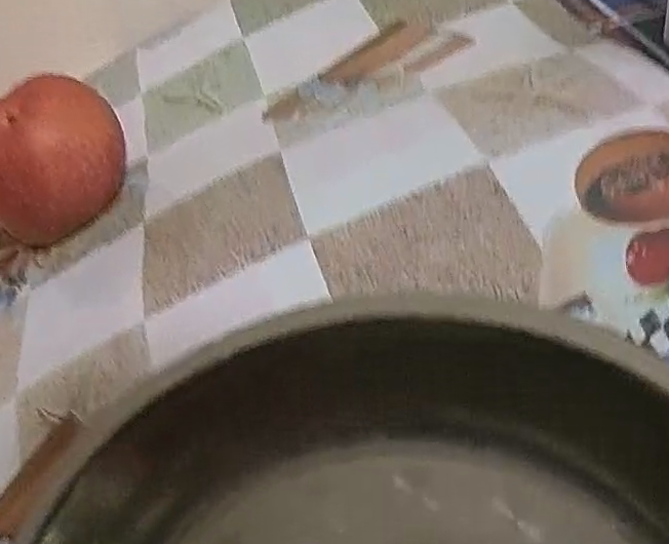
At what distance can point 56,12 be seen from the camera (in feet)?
1.196

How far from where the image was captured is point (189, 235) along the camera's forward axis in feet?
0.806

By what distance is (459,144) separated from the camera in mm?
223

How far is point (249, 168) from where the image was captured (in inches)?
10.28

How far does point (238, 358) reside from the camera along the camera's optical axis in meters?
0.169

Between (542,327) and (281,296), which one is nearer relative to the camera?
(542,327)

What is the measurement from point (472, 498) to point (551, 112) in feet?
0.471

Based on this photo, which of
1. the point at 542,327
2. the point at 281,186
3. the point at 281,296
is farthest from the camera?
the point at 281,186

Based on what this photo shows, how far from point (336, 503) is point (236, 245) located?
0.104m

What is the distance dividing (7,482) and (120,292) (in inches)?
3.42

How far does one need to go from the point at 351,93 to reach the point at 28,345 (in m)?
0.179

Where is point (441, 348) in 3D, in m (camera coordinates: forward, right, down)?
(0.158, 0.027, 0.019)

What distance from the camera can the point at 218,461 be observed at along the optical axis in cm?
17.6

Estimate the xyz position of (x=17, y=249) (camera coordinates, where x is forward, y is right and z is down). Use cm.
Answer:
(30.9, -16.9, -1.9)

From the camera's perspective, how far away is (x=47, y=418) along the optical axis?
21.8 cm

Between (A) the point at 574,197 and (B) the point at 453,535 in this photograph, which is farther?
(A) the point at 574,197

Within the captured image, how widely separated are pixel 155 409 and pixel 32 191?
14.6cm

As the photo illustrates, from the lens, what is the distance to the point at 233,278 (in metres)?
0.219

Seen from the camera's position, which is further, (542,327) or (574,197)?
(574,197)

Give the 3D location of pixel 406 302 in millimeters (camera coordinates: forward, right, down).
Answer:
(161, 18, 8)

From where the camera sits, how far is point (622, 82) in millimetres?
220

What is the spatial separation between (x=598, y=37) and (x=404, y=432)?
0.673ft

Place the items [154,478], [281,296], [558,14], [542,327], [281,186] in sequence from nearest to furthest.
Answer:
[542,327] → [154,478] → [281,296] → [281,186] → [558,14]
